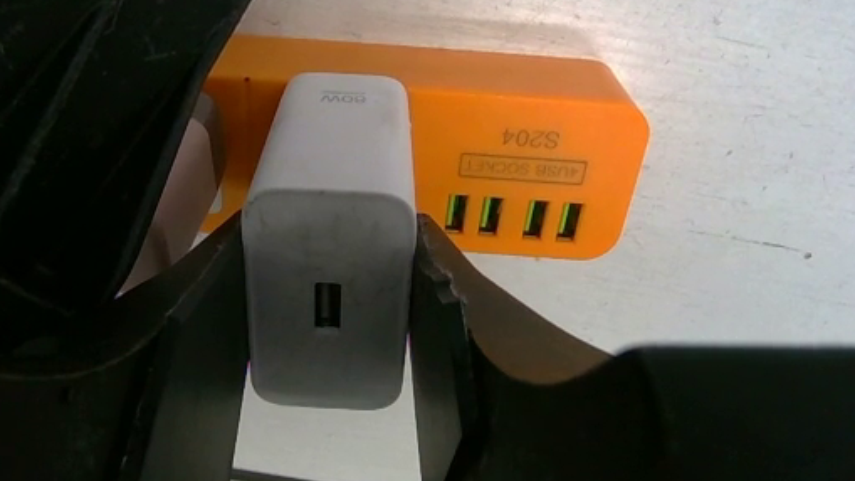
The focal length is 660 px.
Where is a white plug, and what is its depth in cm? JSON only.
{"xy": [328, 239], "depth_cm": 12.2}
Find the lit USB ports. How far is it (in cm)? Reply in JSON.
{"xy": [535, 219], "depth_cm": 18.1}
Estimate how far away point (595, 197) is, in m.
0.174
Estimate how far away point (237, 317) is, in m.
0.119
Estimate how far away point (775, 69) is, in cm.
18.9
